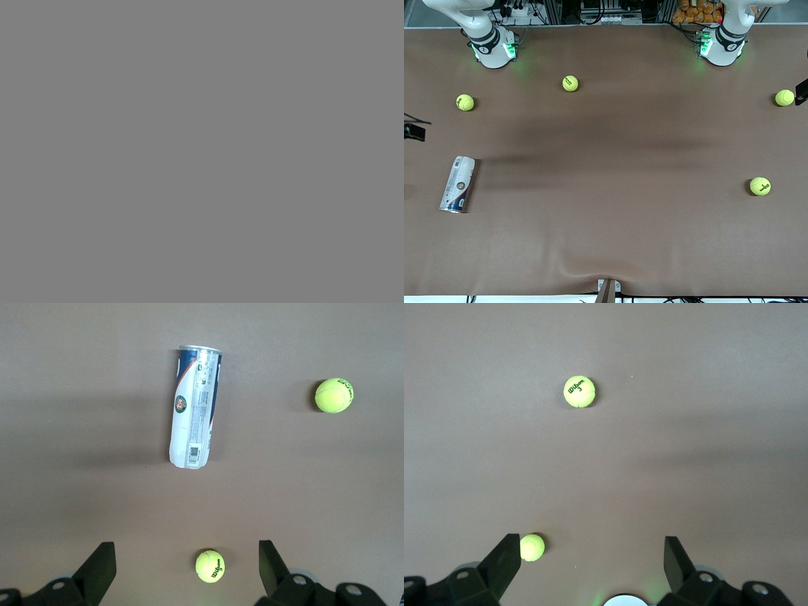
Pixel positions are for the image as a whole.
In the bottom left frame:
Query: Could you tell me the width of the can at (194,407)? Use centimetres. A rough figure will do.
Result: About 7 centimetres.
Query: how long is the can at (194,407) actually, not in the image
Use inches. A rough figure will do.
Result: About 8 inches.
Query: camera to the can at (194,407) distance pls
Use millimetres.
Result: About 415 millimetres.
